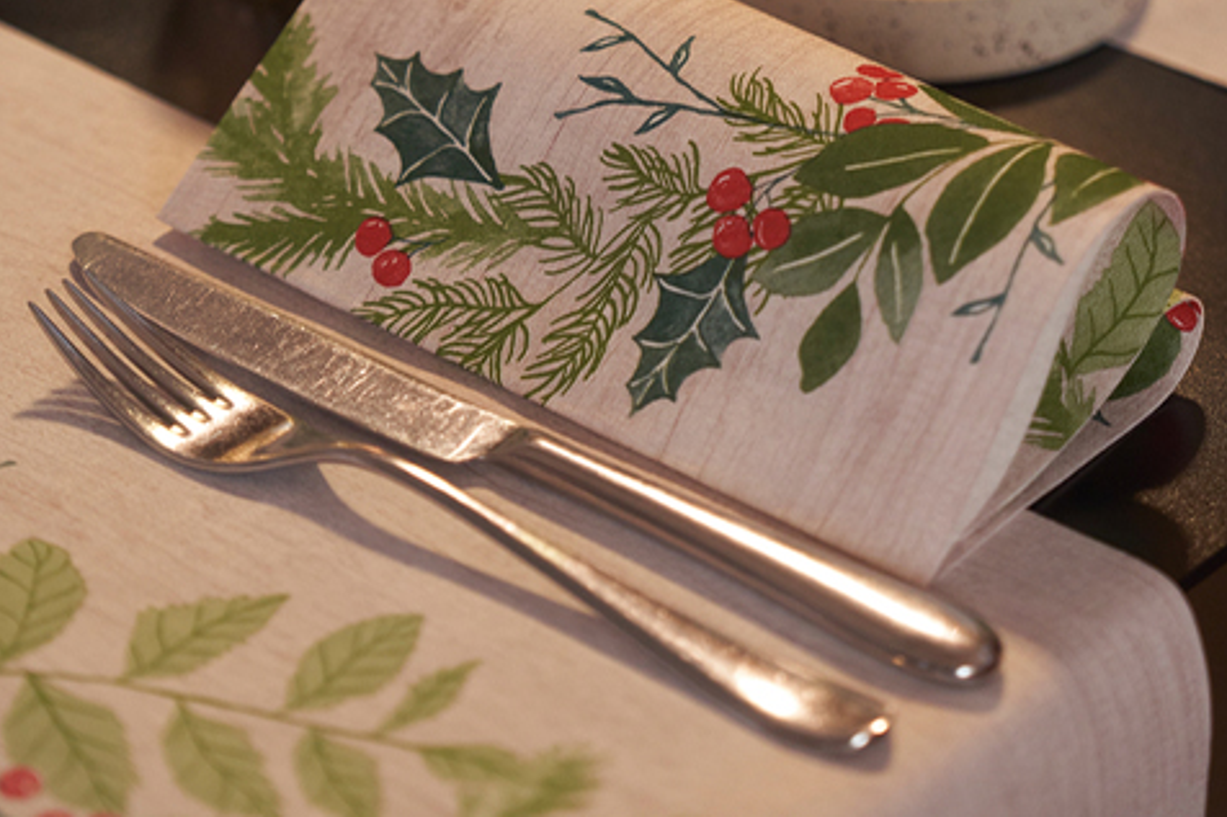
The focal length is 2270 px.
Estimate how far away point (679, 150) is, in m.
0.490
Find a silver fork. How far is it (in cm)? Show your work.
Location: (277, 436)
Edges: (29, 305), (880, 730)
Size in pixels = sqrt((880 - 29)^2 + (730 - 305)^2) = 951 px
Physical size: about 19.4 cm
Distance from the camera = focal length * physical size / size in pixels = 2270 * 19.4 / 951 = 46.3 cm
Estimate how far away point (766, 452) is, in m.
0.458
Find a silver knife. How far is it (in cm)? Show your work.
Location: (547, 457)
Edges: (76, 248), (996, 658)
Size in pixels = sqrt((996 - 76)^2 + (658 - 248)^2) = 1007 px
Physical size: about 20.5 cm
Distance from the camera = focal length * physical size / size in pixels = 2270 * 20.5 / 1007 = 46.2 cm
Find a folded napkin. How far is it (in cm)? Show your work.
Location: (697, 228)
Edges: (264, 65), (1161, 398)
Size in pixels = sqrt((1161 - 264)^2 + (398 - 65)^2) = 957 px
Physical size: about 20.5 cm
Distance from the camera = focal length * physical size / size in pixels = 2270 * 20.5 / 957 = 48.6 cm
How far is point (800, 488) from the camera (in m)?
0.453
